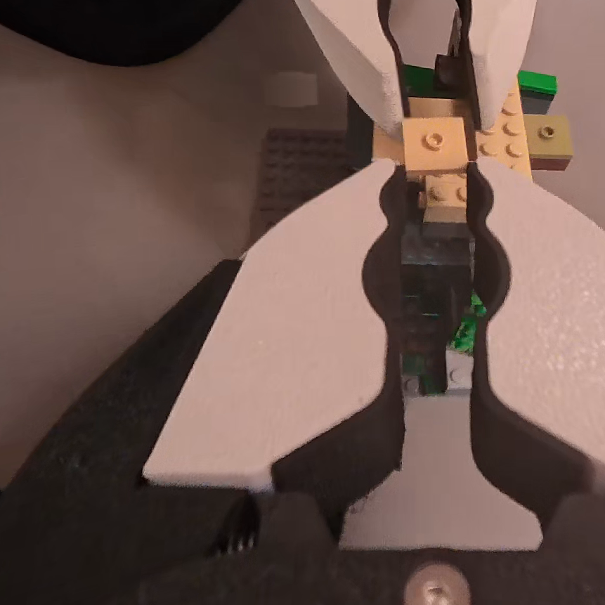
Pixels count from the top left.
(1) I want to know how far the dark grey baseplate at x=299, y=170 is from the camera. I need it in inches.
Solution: 10.7
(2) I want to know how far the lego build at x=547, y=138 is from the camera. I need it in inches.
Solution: 6.4
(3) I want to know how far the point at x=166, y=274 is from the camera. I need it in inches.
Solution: 10.3
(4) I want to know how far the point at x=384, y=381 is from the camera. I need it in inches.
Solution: 3.0
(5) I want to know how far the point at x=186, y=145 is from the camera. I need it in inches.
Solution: 11.1
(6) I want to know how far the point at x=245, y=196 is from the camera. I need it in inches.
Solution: 10.6
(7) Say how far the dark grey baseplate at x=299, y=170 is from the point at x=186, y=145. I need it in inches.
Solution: 2.2
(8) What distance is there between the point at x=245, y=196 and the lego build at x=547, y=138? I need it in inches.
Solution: 5.8
